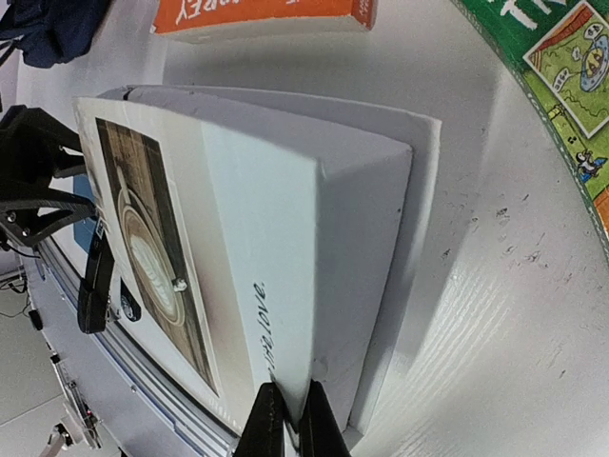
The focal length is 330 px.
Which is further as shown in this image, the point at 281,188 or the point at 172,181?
the point at 172,181

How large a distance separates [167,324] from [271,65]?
0.16 meters

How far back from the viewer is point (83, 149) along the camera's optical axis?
7.35 inches

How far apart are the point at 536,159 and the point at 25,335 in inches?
72.96

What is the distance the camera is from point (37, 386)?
4.084 ft

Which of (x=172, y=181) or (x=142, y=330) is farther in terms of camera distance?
(x=142, y=330)

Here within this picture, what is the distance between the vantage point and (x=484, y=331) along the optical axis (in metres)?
0.14

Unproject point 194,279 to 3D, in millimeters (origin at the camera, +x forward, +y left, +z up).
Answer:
(110, 36, -17)

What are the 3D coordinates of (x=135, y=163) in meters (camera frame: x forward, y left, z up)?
(0.116, 0.063, 0.026)

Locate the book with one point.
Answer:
(246, 218)

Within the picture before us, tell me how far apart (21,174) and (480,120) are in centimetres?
29.4

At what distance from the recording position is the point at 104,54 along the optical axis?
27.1 centimetres

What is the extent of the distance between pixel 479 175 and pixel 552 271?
0.06 meters

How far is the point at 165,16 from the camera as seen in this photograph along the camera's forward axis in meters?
0.16

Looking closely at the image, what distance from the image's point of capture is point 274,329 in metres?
0.08

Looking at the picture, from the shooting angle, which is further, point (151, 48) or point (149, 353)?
point (149, 353)

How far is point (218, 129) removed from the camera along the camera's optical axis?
0.07 m

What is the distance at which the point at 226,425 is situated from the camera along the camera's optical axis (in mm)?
300
